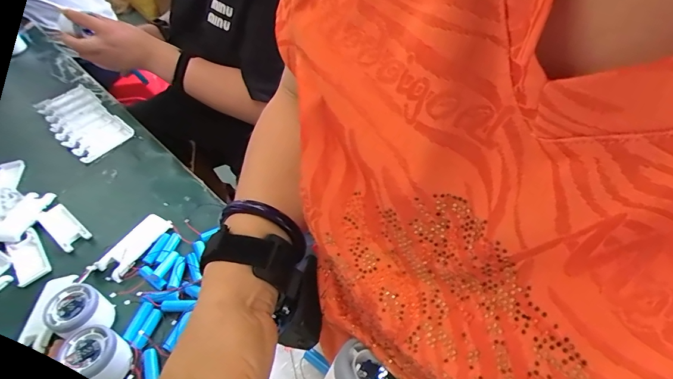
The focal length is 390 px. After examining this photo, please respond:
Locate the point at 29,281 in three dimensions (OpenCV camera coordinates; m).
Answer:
(-0.428, 0.128, 0.540)

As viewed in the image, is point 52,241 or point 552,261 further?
point 52,241

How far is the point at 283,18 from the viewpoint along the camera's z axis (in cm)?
29.6

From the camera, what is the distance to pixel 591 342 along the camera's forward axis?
135mm

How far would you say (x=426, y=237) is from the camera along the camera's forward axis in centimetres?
18.7

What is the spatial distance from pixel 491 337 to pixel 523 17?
0.127 meters

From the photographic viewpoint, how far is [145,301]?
1.606 feet

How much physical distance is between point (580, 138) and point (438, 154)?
5.7 centimetres

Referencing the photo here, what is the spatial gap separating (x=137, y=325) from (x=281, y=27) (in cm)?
39.5

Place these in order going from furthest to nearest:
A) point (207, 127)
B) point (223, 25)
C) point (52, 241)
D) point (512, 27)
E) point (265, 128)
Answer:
point (207, 127), point (223, 25), point (52, 241), point (265, 128), point (512, 27)

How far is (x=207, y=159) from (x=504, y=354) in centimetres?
99.4

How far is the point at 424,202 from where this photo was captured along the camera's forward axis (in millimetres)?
182

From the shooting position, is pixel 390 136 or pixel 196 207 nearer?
pixel 390 136

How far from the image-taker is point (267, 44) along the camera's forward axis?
29.78 inches

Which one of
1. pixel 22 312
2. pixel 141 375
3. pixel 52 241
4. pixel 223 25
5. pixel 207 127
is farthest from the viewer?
pixel 207 127

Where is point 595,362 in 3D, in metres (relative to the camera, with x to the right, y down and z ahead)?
(0.089, 0.059, 0.133)

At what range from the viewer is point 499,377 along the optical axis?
16.2cm

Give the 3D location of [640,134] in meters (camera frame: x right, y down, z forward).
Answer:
(0.086, -0.015, 0.109)

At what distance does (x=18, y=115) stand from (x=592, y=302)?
3.016 ft

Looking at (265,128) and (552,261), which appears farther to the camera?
(265,128)

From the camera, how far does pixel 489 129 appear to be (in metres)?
0.161

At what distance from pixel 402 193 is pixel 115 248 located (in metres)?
0.497

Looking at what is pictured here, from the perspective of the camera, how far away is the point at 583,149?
125 millimetres
